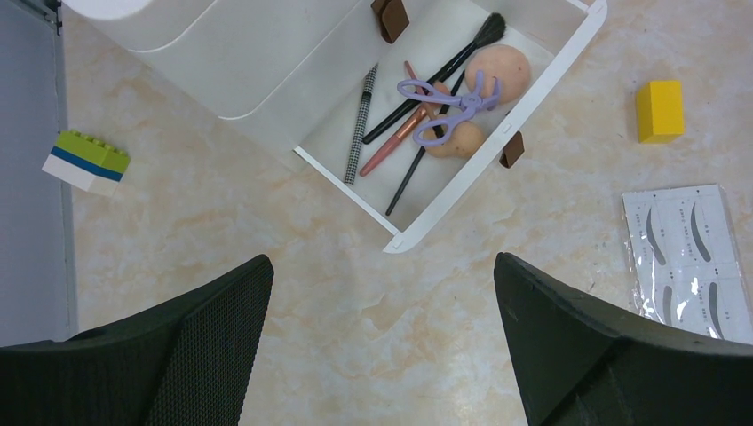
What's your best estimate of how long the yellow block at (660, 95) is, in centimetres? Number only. 5.5
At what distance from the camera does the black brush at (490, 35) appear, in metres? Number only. 0.363
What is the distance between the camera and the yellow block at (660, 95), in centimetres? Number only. 33.5
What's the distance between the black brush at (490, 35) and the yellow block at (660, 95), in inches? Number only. 6.3
